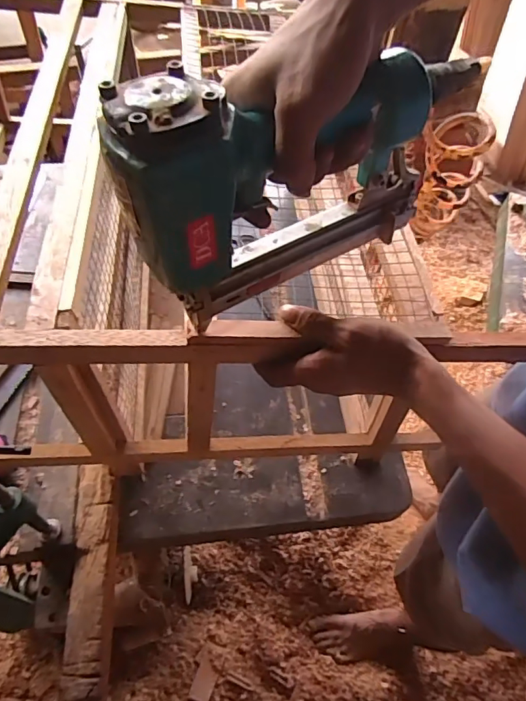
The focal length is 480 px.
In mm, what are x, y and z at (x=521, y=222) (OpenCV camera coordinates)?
(605, -299, 1136)

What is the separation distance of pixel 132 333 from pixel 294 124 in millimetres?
199

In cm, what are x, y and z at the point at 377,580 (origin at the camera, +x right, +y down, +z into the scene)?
(27.8, 55.6, 115.6)

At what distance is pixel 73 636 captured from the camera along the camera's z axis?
0.483 metres

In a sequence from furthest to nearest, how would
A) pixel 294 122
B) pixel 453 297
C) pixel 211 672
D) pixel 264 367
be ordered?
pixel 453 297
pixel 211 672
pixel 264 367
pixel 294 122

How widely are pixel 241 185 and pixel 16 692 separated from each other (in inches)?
48.17

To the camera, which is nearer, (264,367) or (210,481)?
(264,367)

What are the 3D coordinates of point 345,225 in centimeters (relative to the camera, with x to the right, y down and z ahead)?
(6.2, -9.5, 36.8)

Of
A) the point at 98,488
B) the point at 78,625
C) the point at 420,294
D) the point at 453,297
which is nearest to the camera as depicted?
the point at 420,294

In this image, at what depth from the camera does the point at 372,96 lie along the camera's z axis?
0.946 feet

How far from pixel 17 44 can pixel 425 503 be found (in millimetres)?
2184

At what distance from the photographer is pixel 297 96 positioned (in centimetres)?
24.4

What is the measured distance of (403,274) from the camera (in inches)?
17.86

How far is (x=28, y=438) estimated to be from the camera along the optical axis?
66.5 centimetres

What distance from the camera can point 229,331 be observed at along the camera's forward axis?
375mm

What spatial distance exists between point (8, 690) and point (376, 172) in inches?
49.34

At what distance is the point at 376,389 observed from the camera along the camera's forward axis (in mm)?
379

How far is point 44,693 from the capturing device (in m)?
1.036

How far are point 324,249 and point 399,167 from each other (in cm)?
8.6

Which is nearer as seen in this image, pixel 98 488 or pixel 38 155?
pixel 38 155

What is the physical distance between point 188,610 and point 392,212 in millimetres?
1113

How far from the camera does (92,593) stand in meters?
0.503

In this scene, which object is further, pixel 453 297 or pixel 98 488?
pixel 453 297
